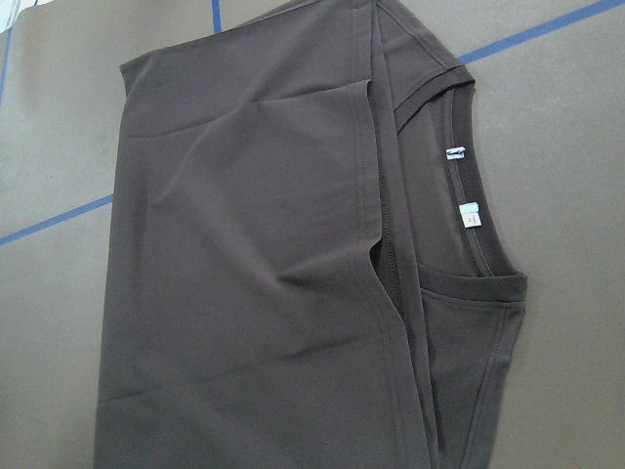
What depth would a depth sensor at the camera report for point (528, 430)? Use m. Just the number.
0.288
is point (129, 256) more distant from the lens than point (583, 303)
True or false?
True
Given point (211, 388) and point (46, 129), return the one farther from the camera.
point (46, 129)
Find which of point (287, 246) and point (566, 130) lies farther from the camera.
point (287, 246)
